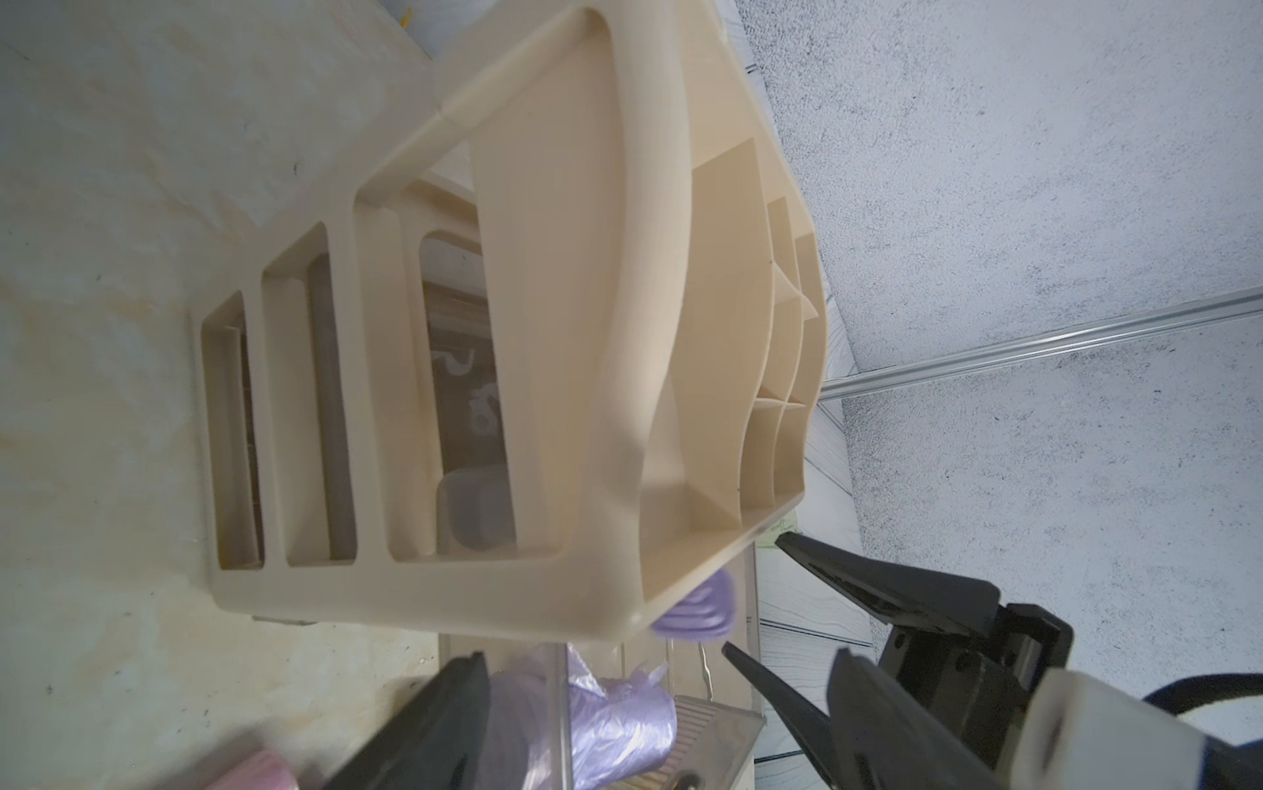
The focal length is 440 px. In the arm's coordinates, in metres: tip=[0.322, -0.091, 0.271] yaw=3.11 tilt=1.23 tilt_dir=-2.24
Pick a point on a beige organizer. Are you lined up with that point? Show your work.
Beige organizer: at (638, 226)
Where the gripper would land, going straight down: (541, 661)
Offset right in the picture ≈ -0.030 m (as if seen from straight overhead; perspective puts the point's pixel right of the landing spot)
Offset up in the picture ≈ 0.082 m
Picture right, in the arm's axes = (cos(yaw), sin(yaw)) = (cos(3.11), sin(3.11)) = (-1.000, 0.032)
Picture up, in the arm's axes = (-sin(yaw), cos(yaw)) = (-0.032, -1.000)
Move = offset right × picture right + offset up × picture up = -0.030 × (-1.000, 0.032) + 0.082 × (-0.032, -1.000) = (0.027, -0.083) m
New position = tip + move = (0.322, -0.091) + (0.027, -0.083) = (0.349, -0.174) m
Distance to move = √(0.027² + (-0.083)²) = 0.087 m
Lined up (within 0.02 m)? 0.087 ≥ 0.02, so no
